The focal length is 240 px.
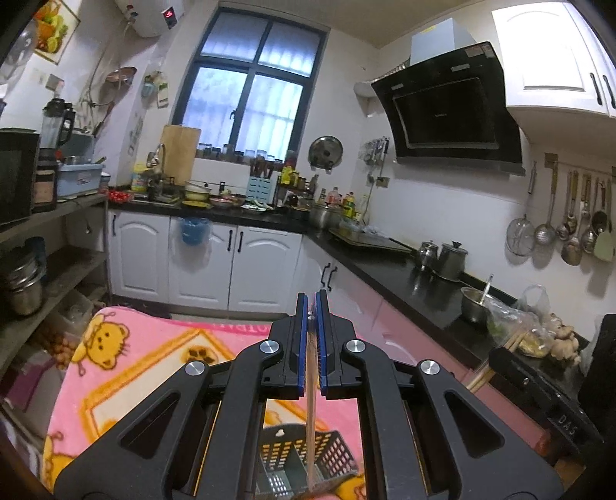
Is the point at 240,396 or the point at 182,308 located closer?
the point at 240,396

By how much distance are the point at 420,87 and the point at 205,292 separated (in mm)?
1759

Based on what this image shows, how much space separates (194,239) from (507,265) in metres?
1.580

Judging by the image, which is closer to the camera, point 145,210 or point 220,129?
point 145,210

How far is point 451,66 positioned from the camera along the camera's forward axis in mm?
683

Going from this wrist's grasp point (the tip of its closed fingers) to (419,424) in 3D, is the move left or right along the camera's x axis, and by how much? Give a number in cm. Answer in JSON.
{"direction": "right", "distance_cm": 3.4}

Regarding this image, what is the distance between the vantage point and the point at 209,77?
5.173 feet

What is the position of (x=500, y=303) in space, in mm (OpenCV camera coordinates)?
(510, 156, 460)

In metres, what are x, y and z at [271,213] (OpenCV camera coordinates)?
(-0.255, -0.222, 1.653)

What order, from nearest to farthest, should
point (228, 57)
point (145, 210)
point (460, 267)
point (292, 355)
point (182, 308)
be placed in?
point (292, 355) → point (460, 267) → point (145, 210) → point (182, 308) → point (228, 57)

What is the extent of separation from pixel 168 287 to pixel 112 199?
26.07 inches

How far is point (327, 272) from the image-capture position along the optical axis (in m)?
1.146

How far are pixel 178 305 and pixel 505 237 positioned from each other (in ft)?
6.204

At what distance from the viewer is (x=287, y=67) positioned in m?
1.767

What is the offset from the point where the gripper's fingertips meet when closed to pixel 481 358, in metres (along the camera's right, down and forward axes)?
(0.379, 0.215, 0.240)

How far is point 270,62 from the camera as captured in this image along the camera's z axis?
1702 millimetres

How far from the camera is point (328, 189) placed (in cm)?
202.8

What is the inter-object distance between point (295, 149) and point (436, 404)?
206.1cm

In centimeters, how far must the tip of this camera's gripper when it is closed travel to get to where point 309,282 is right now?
122.5

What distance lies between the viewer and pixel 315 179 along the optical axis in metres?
1.955

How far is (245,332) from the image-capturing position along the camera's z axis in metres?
0.618

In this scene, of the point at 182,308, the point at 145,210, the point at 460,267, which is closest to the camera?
the point at 460,267

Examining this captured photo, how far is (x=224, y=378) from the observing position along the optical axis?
0.067m

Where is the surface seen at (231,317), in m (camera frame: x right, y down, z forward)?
(-0.522, 0.498, 1.513)

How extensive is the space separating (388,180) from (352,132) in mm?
664

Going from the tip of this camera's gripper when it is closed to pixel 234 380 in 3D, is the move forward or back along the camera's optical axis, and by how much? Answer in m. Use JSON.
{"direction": "back", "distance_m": 0.071}

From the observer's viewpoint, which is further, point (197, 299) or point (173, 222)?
point (197, 299)
